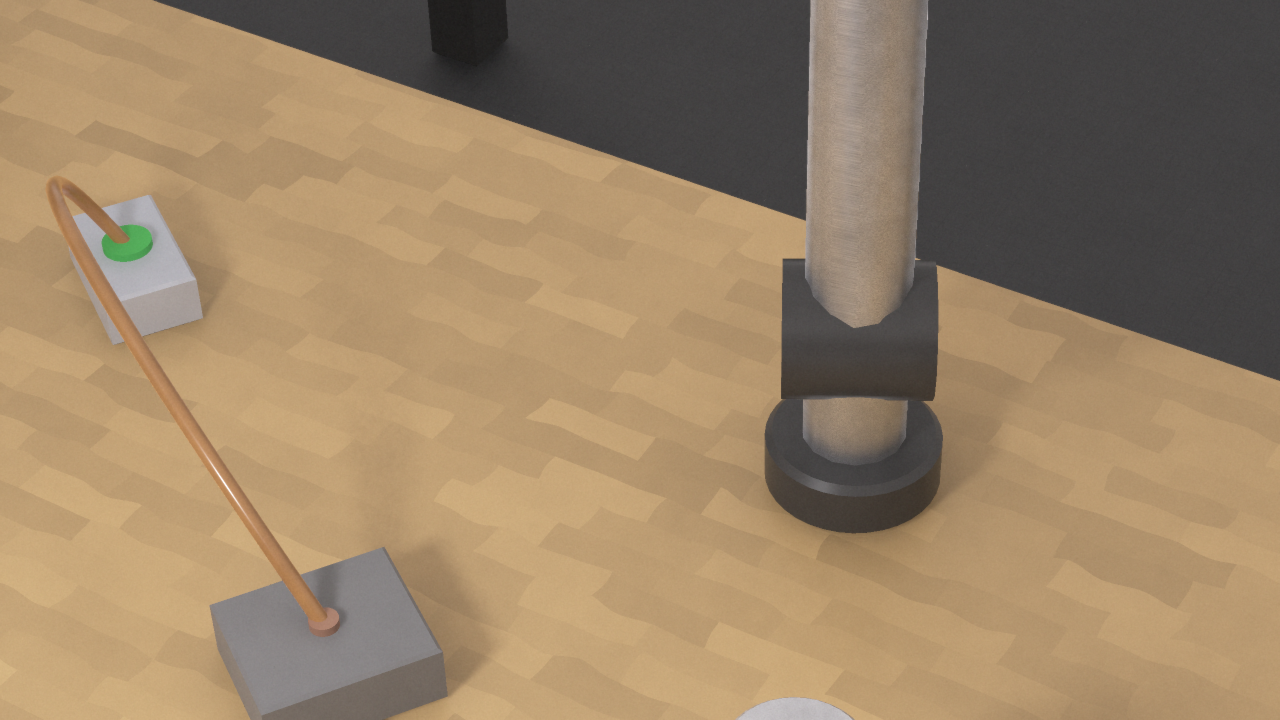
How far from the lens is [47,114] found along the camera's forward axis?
1.714 meters

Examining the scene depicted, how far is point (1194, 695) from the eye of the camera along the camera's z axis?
130.4cm

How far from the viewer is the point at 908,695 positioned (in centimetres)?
130.9

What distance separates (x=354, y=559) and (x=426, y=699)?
8.5cm

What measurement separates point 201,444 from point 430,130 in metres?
0.446

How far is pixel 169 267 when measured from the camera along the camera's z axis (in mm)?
1533

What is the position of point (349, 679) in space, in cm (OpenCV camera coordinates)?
(-14.3, 15.7, 127.7)

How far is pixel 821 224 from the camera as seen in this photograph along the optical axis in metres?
1.300

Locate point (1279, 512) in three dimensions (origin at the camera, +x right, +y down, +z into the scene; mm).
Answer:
(345, 82, 1402)

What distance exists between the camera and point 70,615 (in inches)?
53.78

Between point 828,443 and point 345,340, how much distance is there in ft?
1.036

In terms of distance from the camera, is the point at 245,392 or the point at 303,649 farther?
the point at 245,392

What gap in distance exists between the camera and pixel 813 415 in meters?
1.380

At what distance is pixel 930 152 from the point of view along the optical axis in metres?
2.940

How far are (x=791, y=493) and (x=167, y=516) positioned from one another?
0.341m

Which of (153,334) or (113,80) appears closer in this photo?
(153,334)

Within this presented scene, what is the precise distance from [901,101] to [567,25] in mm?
1939

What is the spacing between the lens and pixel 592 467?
56.79 inches

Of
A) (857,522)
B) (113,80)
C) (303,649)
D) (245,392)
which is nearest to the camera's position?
(303,649)

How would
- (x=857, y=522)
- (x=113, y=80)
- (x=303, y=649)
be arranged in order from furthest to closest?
(x=113, y=80) → (x=857, y=522) → (x=303, y=649)

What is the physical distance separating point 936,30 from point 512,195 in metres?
1.583

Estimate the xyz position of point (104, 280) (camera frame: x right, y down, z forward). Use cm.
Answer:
(-27.5, -4.1, 133.6)
